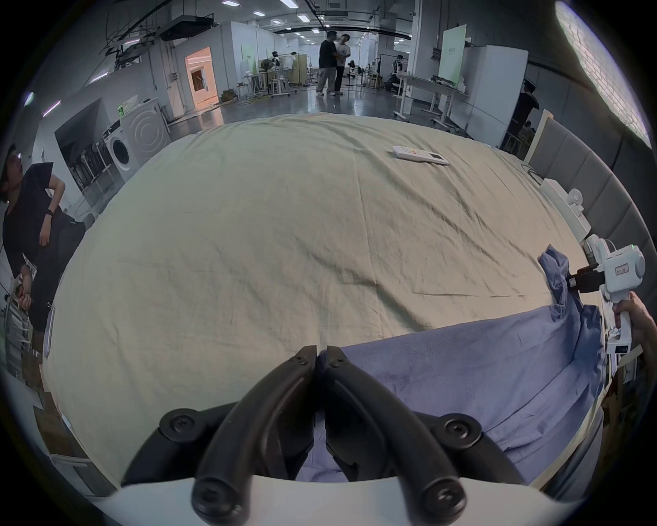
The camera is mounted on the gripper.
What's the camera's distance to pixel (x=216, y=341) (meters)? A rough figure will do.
roughly 0.17 metres

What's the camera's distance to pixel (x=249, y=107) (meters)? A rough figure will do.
roughly 3.12 metres

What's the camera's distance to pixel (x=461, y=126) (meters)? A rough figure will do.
roughly 2.38 metres

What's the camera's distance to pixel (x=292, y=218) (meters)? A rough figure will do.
roughly 0.27 metres

